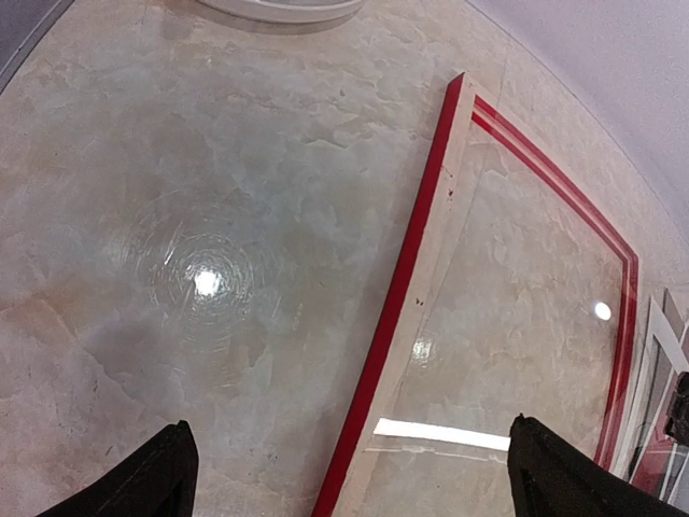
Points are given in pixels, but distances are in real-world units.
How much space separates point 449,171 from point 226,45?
6.70 inches

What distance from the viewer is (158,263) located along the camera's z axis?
6.75 inches

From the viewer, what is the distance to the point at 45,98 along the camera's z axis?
0.496ft

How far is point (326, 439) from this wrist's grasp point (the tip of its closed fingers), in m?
0.111

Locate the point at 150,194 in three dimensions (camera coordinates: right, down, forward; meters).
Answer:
(-0.099, -0.033, 0.174)

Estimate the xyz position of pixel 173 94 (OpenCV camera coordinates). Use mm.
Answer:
(-97, -93, 186)

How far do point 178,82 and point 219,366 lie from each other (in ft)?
0.520

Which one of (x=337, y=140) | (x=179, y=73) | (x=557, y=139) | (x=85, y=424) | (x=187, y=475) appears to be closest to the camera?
(x=187, y=475)

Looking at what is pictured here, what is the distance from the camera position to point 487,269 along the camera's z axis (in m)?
0.266

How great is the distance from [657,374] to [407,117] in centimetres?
51.7

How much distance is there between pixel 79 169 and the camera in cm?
15.8

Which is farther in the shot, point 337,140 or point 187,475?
point 337,140

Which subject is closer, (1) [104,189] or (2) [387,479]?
(1) [104,189]

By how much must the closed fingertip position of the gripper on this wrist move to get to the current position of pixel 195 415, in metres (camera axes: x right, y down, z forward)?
(-0.075, 0.026, 0.073)

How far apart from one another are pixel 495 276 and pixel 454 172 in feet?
0.270

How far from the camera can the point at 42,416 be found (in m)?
0.131

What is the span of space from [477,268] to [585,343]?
171mm

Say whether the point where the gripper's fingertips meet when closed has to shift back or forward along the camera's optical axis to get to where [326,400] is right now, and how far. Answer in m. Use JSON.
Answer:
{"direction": "forward", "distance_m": 0.104}

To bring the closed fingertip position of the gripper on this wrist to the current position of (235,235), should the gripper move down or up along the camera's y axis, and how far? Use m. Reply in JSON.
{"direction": "up", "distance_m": 0.063}

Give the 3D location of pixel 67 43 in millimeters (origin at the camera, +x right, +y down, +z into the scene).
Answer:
(-166, -129, 158)

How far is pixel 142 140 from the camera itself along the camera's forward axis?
6.91 inches

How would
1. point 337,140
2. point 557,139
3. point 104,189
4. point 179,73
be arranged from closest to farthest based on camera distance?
point 104,189 → point 179,73 → point 337,140 → point 557,139

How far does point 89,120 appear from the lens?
0.534 ft

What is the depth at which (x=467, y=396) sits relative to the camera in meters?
0.241

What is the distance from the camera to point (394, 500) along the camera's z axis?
0.205 m

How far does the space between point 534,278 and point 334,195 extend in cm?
18.7

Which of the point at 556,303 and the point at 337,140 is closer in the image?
the point at 337,140
